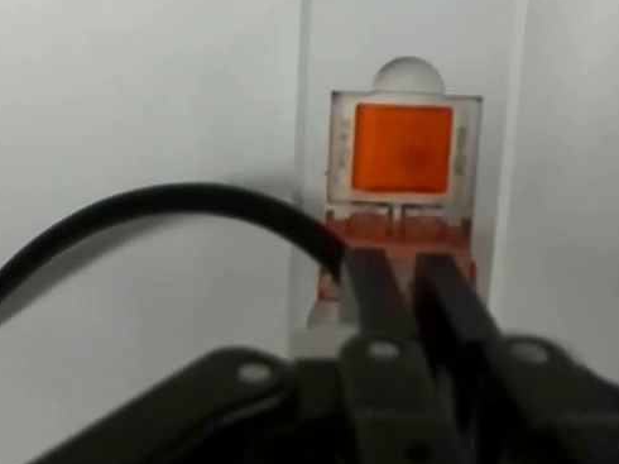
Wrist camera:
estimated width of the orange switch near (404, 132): 0.022 metres.
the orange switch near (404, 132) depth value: 0.209 metres.
